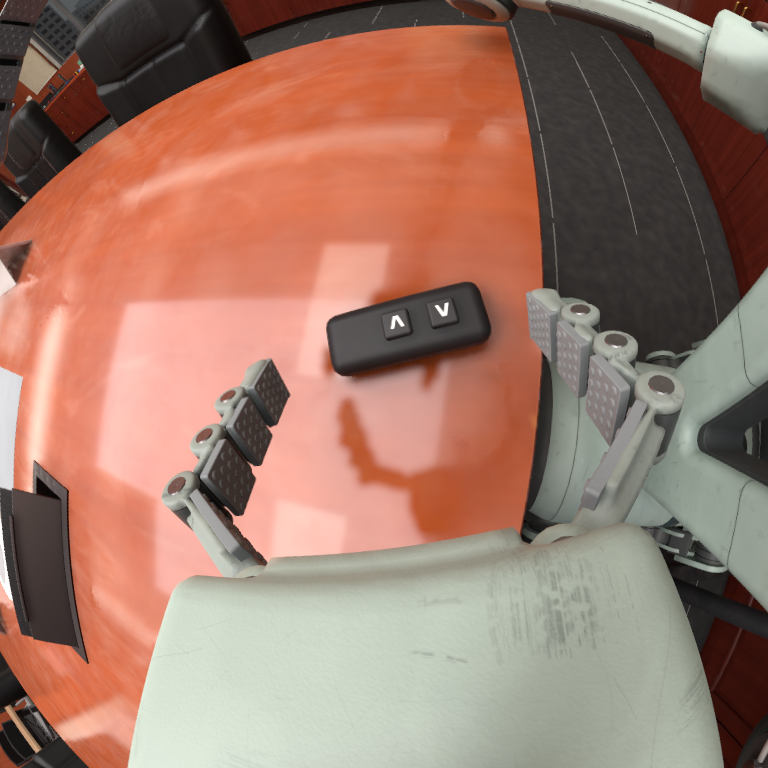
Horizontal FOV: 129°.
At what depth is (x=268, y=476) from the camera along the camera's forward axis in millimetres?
209

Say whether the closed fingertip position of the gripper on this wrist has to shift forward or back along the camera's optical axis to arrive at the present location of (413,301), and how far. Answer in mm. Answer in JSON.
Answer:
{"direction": "forward", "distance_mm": 39}

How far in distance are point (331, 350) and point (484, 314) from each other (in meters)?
0.089

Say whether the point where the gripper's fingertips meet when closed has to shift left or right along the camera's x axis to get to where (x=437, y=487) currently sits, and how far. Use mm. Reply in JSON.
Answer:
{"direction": "right", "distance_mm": 24}

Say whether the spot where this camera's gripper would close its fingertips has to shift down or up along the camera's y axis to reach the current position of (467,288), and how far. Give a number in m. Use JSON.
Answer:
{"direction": "up", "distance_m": 0.036}

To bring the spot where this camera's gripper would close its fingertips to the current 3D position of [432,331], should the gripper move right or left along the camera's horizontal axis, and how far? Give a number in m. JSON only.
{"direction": "right", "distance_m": 0.019}

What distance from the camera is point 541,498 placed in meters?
0.401

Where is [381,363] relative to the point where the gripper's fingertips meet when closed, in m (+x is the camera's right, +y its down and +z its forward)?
(-0.008, 0.006, 0.042)

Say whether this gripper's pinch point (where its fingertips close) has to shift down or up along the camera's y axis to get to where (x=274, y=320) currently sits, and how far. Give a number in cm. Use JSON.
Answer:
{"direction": "up", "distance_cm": 2.7}

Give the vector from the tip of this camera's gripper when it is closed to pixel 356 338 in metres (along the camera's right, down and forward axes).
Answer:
(-0.022, -0.009, 0.042)

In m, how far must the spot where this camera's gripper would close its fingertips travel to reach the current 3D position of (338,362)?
0.054

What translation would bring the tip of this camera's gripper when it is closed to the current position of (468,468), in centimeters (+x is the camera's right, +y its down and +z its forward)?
(4.1, 6.5, 3.6)

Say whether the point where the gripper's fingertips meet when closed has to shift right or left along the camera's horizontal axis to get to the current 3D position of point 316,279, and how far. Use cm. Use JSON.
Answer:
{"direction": "left", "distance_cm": 5.4}

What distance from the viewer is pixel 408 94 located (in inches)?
9.83

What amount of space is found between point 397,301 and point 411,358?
3.4cm

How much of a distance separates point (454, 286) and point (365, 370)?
7.0 centimetres

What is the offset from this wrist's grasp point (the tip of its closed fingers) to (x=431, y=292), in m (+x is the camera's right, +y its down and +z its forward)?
(0.020, -0.035, 0.039)

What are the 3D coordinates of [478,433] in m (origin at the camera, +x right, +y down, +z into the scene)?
(0.053, 0.028, 0.187)

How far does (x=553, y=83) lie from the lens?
3.540ft

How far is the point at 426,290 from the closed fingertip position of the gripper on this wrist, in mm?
76
